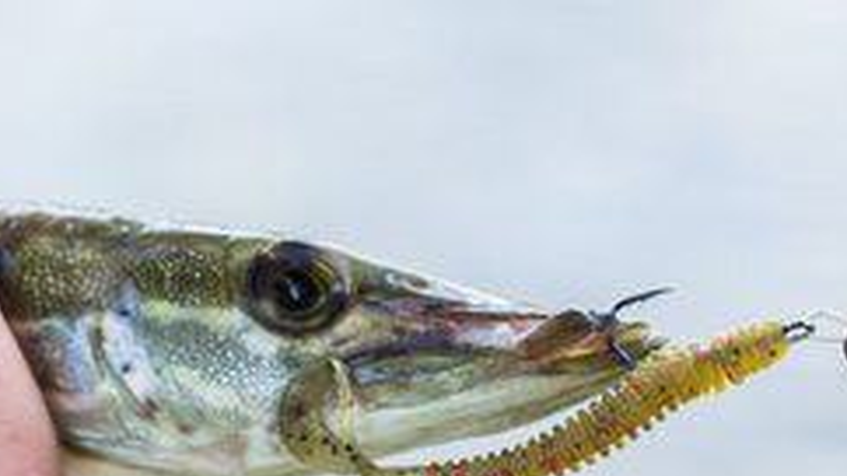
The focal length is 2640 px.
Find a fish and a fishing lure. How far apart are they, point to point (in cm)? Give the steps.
Fish: at (239, 369), depth ≈ 28.3 cm
Fishing lure: at (540, 449), depth ≈ 25.8 cm
Difference across the image ≈ 3.3 cm
Depth difference = 28.3 - 25.8 = 2.5 cm
Distance = sqrt(difference across the image^2 + depth difference^2) = sqrt(3.3^2 + 2.5^2) = 4.1 cm
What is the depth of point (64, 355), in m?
0.293
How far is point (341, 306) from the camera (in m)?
0.280
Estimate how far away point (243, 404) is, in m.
0.283
